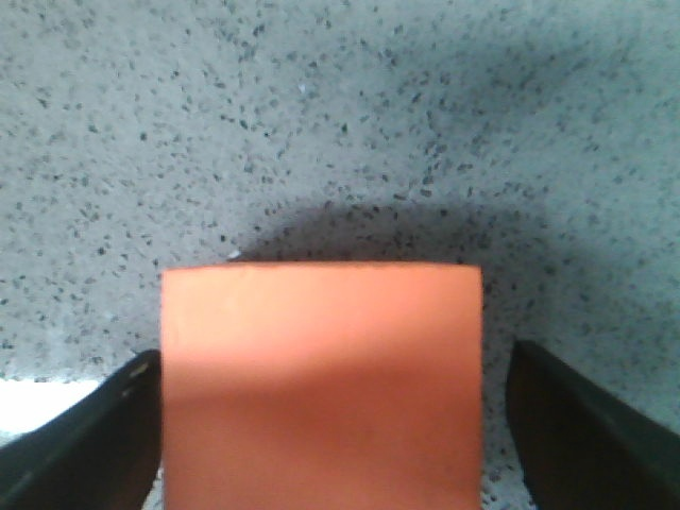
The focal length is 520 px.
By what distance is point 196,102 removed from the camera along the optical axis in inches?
6.34

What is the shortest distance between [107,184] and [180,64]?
43mm

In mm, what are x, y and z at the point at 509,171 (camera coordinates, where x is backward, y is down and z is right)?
(-165, -22, 54)

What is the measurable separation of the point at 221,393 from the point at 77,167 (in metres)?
0.097

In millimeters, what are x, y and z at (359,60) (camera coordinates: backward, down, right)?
(-165, -57, 7)

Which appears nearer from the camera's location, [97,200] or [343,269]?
[343,269]

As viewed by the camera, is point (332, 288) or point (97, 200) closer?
point (332, 288)

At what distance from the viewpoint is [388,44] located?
16.5cm

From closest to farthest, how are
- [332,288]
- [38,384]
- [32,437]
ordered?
1. [32,437]
2. [332,288]
3. [38,384]

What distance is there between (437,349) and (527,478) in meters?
0.034

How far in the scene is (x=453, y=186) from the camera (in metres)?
0.164

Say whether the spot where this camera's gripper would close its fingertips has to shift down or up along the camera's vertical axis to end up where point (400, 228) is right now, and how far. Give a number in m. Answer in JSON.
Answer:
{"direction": "up", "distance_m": 0.036}

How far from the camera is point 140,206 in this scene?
0.158 metres

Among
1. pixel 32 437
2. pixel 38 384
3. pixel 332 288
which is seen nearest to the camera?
pixel 32 437

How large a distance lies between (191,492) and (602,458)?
0.227 ft

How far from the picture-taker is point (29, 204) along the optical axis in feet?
0.514

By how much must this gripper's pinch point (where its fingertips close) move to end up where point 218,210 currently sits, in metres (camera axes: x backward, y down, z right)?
(-0.043, -0.042, -0.039)

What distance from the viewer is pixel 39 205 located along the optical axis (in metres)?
0.157

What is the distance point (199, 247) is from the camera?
15.9 cm

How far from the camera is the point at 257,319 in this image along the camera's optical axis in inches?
3.87

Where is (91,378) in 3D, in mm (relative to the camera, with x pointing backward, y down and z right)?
(-155, 40, -72)

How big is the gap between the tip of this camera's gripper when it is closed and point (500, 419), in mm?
68

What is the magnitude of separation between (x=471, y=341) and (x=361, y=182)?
75 mm

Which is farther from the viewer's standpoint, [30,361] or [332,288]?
[30,361]

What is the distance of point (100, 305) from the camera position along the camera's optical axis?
15.6 cm

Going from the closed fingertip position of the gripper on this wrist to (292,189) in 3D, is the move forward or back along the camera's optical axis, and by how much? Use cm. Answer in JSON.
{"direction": "forward", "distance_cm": 4.5}
